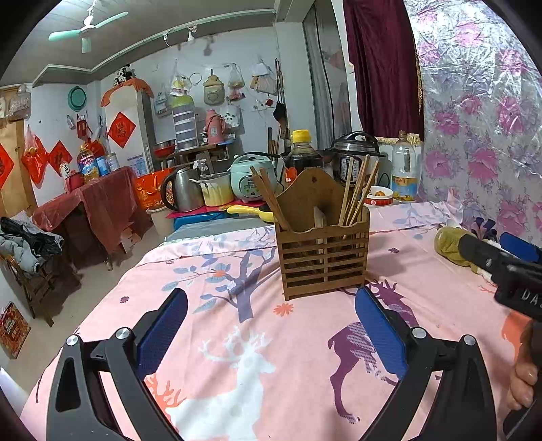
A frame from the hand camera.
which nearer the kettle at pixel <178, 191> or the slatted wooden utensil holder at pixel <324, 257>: the slatted wooden utensil holder
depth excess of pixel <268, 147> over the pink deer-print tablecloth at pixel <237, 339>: 2.050 m
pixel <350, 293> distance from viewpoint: 0.315 m
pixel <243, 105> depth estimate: 2.048 m
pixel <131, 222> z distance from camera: 1.720 m
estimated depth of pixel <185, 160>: 1.913 m
